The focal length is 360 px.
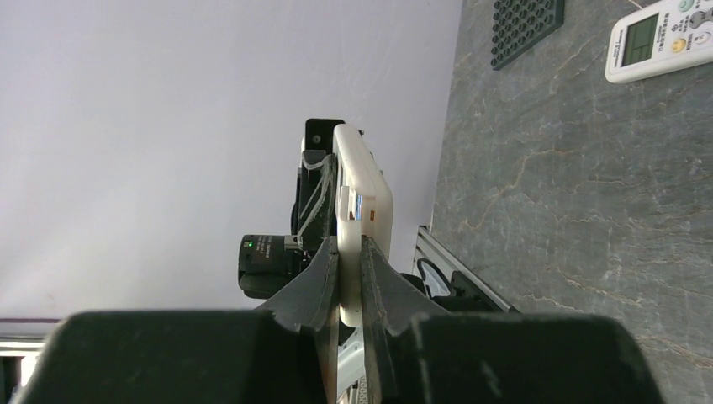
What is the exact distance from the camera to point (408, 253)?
785 mm

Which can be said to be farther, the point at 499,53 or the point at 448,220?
the point at 448,220

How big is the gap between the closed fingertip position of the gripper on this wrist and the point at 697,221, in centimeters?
23.7

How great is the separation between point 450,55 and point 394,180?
0.267 metres

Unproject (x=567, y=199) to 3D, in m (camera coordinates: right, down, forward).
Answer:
(0.204, -0.003, 0.347)

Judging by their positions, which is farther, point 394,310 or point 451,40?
point 451,40

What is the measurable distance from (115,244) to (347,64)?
571mm

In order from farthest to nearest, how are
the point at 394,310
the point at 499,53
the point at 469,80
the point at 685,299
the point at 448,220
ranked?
the point at 448,220, the point at 469,80, the point at 499,53, the point at 685,299, the point at 394,310

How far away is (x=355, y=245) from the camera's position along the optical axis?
134mm

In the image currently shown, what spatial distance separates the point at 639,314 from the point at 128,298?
0.822m

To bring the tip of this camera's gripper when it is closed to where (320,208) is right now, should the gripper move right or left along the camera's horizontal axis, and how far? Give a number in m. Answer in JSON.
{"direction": "left", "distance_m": 0.021}

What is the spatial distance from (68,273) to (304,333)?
34.03 inches

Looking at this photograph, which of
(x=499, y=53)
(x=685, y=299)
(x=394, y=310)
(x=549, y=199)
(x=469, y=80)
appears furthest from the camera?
(x=469, y=80)

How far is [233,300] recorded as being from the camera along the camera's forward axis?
756 millimetres

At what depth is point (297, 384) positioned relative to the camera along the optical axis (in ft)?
0.188

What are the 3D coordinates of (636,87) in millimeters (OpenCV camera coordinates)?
(222, -90, 283)

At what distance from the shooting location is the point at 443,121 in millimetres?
736

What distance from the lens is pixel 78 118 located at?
2.141 feet

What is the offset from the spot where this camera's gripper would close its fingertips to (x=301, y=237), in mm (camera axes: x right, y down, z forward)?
(-37, 8, 115)

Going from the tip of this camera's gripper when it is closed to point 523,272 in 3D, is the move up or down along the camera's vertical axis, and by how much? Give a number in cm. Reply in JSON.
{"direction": "down", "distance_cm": 6.1}

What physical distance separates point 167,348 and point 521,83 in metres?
0.490

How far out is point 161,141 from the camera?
0.678m

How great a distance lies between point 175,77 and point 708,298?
75.5 centimetres

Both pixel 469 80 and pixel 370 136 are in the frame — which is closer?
pixel 469 80

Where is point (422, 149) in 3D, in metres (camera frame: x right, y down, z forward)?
(0.138, -0.108, 0.739)

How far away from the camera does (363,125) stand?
28.23 inches

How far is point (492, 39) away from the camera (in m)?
0.497
